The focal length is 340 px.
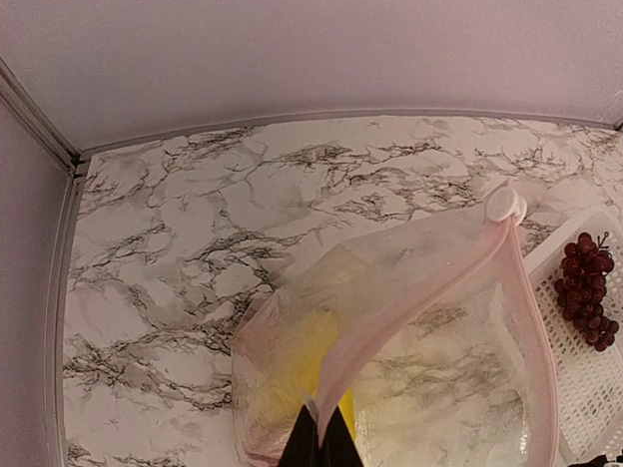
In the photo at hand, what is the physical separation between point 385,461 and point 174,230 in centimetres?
39.7

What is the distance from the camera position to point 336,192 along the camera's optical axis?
1.489ft

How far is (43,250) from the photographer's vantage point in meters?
0.43

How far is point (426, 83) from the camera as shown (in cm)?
47.8

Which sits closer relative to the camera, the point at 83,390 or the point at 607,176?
the point at 83,390

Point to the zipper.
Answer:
(431, 285)

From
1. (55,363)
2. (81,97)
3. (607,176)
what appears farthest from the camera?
(607,176)

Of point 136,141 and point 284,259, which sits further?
point 136,141

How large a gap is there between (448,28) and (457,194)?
23.9 centimetres

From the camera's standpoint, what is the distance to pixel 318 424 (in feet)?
0.25

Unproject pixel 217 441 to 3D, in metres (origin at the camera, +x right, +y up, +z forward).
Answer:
(-0.110, -0.239, 0.328)

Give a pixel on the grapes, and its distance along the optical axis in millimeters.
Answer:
[588,285], 333 millimeters

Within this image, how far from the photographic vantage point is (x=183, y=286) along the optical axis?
15.87 inches

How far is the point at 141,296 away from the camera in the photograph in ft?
1.31

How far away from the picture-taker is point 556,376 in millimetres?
339

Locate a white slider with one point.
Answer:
(505,204)

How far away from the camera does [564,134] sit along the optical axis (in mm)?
510

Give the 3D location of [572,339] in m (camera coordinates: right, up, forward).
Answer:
(0.365, -0.147, 0.357)

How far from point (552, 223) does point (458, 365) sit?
0.28 meters

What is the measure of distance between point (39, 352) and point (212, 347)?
0.29 m
